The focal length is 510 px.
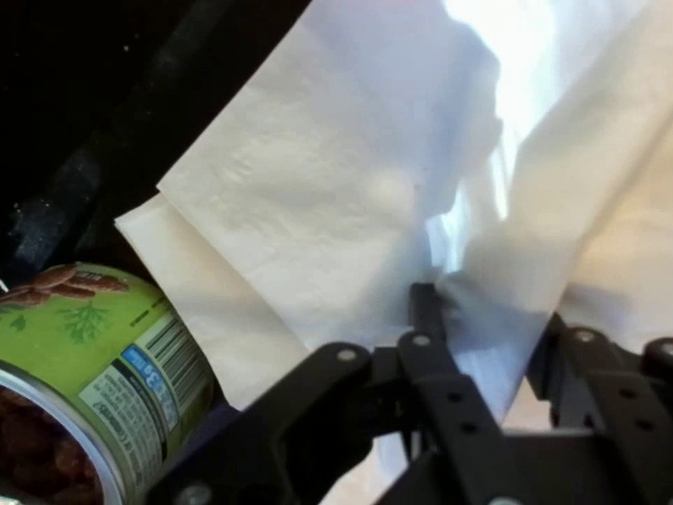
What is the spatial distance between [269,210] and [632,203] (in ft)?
0.363

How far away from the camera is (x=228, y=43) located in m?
0.163

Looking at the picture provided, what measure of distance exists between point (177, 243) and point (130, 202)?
0.024 meters

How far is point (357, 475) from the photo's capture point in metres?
0.210

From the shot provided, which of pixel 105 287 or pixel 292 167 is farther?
pixel 105 287

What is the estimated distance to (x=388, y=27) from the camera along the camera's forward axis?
14.6 cm

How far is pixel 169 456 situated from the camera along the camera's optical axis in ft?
0.603

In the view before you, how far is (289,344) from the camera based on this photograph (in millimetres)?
188

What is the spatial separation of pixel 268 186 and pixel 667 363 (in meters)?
0.121

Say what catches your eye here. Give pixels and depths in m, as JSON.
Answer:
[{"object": "green can", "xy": [135, 365], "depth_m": 0.171}, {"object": "napkin", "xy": [311, 182], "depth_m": 0.164}]

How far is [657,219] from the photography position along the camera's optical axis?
0.470 ft

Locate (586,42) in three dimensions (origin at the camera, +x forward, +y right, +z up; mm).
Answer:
(125, 63, 53)

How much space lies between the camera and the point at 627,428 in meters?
0.083

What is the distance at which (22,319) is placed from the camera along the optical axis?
0.163 meters

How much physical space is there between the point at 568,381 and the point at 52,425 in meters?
0.175

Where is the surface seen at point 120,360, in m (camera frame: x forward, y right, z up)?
(0.168, -0.067, -0.034)

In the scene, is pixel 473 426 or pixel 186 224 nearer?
pixel 473 426

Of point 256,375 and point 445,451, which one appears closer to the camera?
point 445,451
